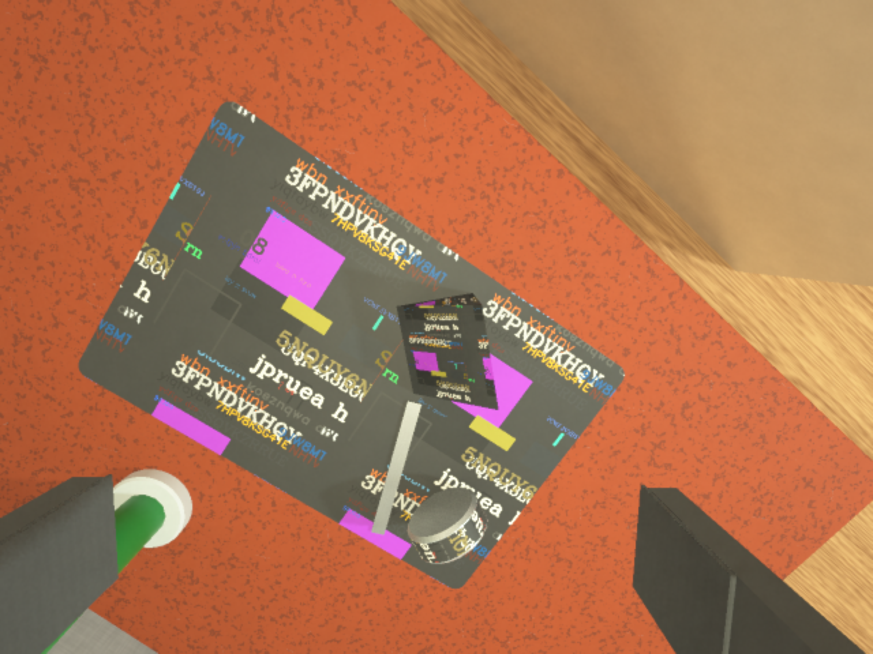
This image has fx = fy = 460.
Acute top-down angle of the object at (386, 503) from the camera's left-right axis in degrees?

74

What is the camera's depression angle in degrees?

79

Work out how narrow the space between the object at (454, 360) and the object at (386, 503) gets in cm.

1

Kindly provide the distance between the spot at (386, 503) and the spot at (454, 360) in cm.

21

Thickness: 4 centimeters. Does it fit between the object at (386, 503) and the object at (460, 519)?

No.

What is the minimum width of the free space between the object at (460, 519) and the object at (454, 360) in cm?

11

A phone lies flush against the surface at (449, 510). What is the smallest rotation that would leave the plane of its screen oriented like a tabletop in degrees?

90

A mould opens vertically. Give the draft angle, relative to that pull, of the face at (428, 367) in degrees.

43

